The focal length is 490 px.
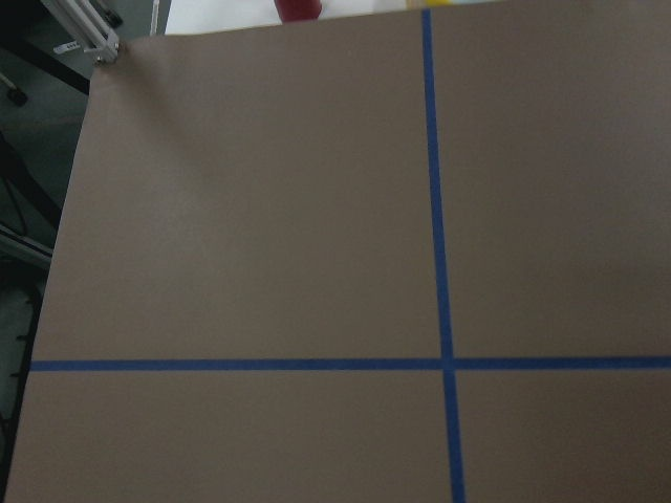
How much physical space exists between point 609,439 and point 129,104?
581 mm

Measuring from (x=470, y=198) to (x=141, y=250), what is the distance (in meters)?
0.329

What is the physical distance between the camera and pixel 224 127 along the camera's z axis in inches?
20.88

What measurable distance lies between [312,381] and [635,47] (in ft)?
1.465

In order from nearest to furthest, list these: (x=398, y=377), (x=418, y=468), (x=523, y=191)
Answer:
(x=418, y=468) < (x=398, y=377) < (x=523, y=191)

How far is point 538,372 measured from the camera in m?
0.390

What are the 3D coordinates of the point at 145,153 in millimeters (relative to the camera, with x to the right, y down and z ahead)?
(-210, -111, 537)

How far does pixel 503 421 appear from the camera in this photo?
382 millimetres

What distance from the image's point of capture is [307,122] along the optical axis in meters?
0.514

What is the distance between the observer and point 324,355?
1.395 feet

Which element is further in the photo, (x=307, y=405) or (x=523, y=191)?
(x=523, y=191)

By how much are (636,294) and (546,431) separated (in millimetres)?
134

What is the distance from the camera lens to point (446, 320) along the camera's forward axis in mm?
417

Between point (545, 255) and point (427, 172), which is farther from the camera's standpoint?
point (427, 172)

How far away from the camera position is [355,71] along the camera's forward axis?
52.5 cm

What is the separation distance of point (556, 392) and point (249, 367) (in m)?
0.256

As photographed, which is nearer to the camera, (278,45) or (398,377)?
(398,377)

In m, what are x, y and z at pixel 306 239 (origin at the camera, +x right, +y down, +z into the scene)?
(-0.028, -0.014, 0.467)

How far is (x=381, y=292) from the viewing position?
1.429 feet

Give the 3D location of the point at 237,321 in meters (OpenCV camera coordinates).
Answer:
(-0.091, 0.062, 0.451)

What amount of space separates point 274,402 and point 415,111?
313 millimetres

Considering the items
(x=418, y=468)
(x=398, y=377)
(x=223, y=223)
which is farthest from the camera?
(x=223, y=223)

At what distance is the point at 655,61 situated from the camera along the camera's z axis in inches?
18.34
